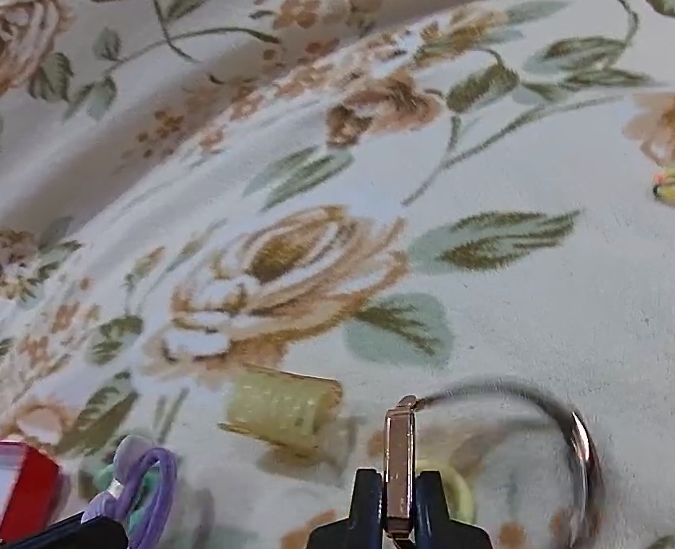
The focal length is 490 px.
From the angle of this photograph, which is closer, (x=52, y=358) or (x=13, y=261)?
(x=52, y=358)

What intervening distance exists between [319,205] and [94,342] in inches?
7.38

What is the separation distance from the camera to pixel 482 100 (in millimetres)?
298

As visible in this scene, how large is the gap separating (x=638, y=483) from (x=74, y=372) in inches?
13.54

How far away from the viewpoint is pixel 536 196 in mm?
213

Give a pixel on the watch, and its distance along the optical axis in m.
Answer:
(399, 471), 0.114 m

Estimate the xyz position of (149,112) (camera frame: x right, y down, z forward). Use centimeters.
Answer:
(-18.2, -16.1, 43.5)

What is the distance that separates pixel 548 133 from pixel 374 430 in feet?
0.60

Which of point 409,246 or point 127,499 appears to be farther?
point 409,246

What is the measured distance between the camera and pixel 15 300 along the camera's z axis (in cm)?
46.6

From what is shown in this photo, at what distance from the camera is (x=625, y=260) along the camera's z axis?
16.4cm

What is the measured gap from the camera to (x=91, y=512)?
0.523 ft

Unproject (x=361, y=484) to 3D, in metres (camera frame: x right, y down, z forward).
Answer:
(0.005, 0.049, 0.108)

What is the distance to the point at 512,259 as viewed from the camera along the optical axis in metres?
0.19

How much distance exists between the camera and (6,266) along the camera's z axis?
1.583 ft

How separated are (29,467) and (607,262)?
31.0 cm

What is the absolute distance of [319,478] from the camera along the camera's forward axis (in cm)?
16.6

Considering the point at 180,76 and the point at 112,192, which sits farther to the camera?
the point at 112,192
